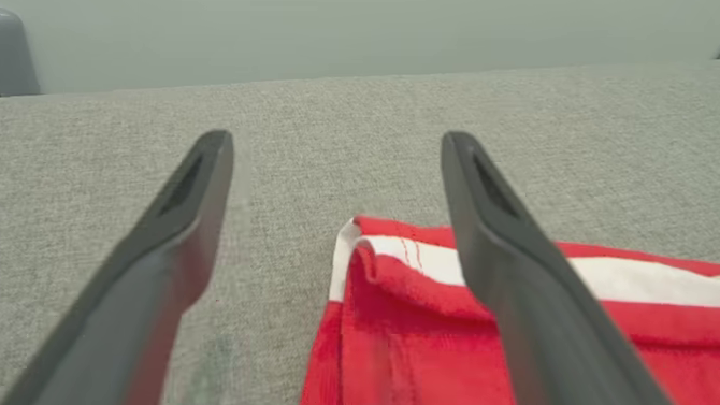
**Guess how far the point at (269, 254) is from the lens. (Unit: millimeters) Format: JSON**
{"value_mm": 172}

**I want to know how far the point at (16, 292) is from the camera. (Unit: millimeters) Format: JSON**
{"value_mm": 148}

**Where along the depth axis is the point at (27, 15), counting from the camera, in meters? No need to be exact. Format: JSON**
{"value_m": 0.43}

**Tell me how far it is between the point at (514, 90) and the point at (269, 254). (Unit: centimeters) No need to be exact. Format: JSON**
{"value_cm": 16}

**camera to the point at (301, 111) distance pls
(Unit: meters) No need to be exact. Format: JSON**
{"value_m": 0.23}

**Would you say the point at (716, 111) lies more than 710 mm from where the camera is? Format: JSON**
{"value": false}

